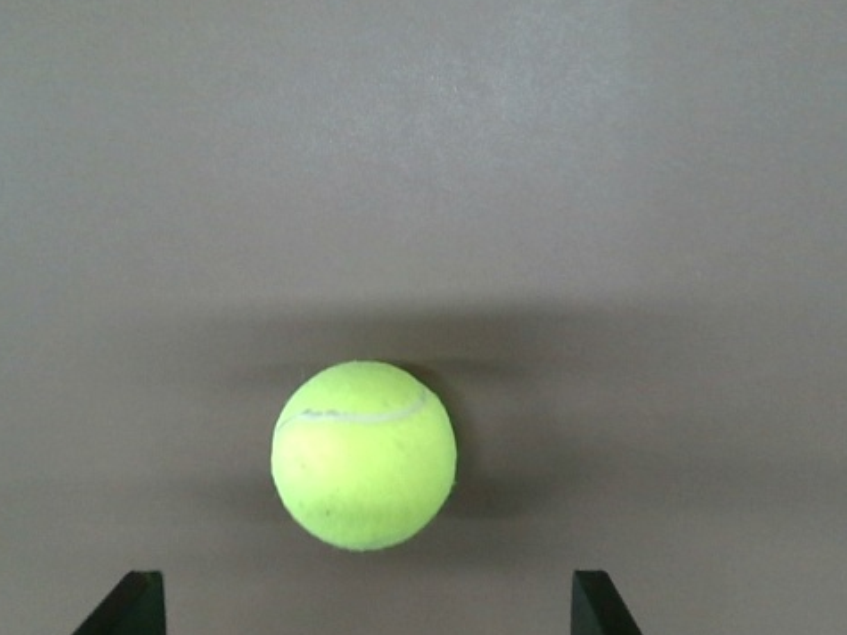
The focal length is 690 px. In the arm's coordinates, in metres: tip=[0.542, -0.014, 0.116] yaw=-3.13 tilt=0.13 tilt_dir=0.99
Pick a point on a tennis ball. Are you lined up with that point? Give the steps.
Tennis ball: pixel (366, 452)
Where the gripper would land: (400, 457)
Offset right in the image: about -0.012 m
Offset up in the image: about 0.002 m
Image right, in the arm's axes = (cos(yaw), sin(yaw)) = (cos(-3.13), sin(-3.13)) = (-1.000, -0.012)
Image up, in the arm's axes = (-sin(yaw), cos(yaw)) = (0.012, -1.000)
Move = offset right * image right + offset up * image up = -0.012 * (-1.000, -0.012) + 0.002 * (0.012, -1.000) = (0.012, -0.002) m
Target = tip + move = (0.542, -0.014) + (0.012, -0.002) = (0.554, -0.016) m
Length of the move = sqrt(0.012^2 + (-0.002)^2) = 0.012 m
Lined up (within 0.02 m)? 0.012 < 0.02, so yes
